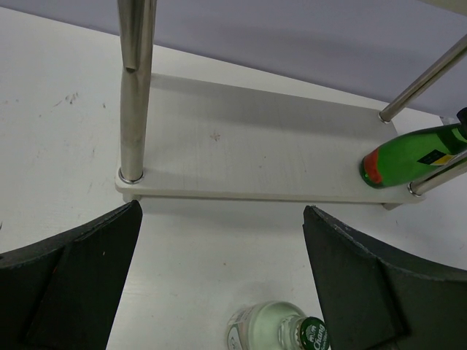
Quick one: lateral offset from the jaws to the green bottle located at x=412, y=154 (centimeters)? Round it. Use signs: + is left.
-25
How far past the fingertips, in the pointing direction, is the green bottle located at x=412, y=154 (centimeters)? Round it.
19
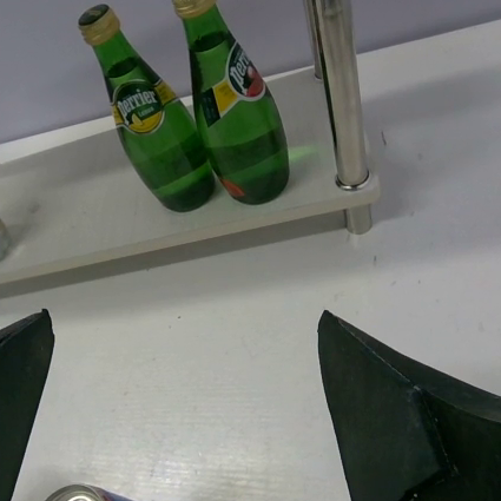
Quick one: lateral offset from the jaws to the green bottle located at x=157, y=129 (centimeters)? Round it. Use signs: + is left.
+3
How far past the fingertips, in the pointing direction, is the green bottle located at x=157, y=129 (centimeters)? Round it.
24
